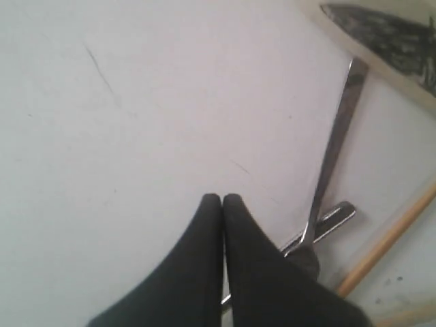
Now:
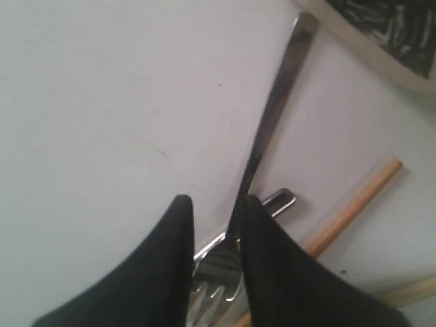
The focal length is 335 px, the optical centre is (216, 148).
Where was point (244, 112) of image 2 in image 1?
[311, 138]
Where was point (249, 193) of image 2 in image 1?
[315, 205]
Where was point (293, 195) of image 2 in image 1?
[354, 208]
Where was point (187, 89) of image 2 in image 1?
[264, 120]
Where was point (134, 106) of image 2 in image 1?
[224, 133]
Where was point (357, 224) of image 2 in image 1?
[410, 235]
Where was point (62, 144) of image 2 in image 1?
[169, 161]
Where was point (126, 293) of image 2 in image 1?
on the gripper
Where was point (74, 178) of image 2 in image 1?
[176, 188]
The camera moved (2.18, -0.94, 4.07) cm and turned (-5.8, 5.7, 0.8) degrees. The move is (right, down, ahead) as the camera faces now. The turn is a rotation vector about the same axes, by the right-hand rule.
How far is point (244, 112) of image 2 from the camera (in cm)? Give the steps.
Match in image 1: (311, 138)
Lens distortion: small
Corrected for the turn = (311, 138) rotated by (5.8, -5.7, -0.8) degrees = (276, 103)
Parallax in x = 276 - 244 = 32 px
Pixels from centre = 276 - 216 = 60 px
Depth = (focal length * move right - pixels from centre * move ahead) / parallax = (335 * 2.18 - 60 * 4.07) / 32 = (730.3 - 244.2) / 32 = 486.1 / 32 = 15.2 cm
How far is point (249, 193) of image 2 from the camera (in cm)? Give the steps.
Match in image 1: (315, 205)
Lens distortion: small
Corrected for the turn = (315, 205) rotated by (5.8, -5.7, -0.8) degrees = (279, 169)
Parallax in x = 279 - 249 = 30 px
Pixels from centre = 279 - 216 = 63 px
Depth = (focal length * move right - pixels from centre * move ahead) / parallax = (335 * 2.18 - 63 * 4.07) / 30 = (730.3 - 256.41) / 30 = 473.89 / 30 = 15.8 cm
